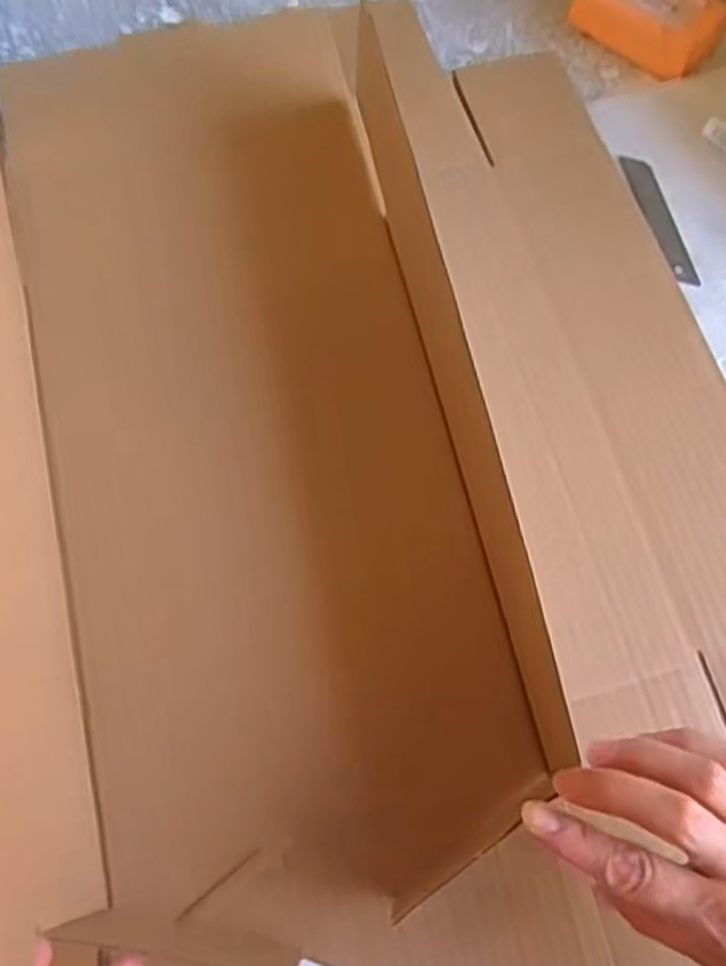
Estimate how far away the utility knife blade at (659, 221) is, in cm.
53.2
